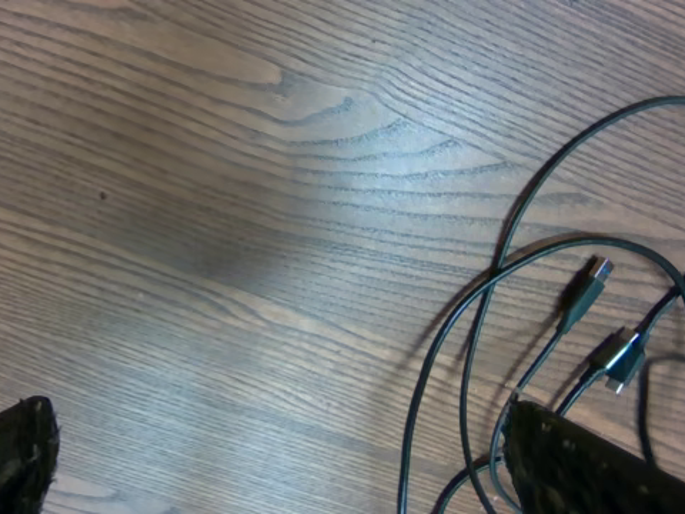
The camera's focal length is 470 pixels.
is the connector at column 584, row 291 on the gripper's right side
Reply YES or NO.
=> YES.
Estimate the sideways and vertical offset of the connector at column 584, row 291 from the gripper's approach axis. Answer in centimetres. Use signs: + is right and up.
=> 17.8, -6.6
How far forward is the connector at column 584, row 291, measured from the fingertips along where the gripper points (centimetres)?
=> 16.6
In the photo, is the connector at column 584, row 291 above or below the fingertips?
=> Above.
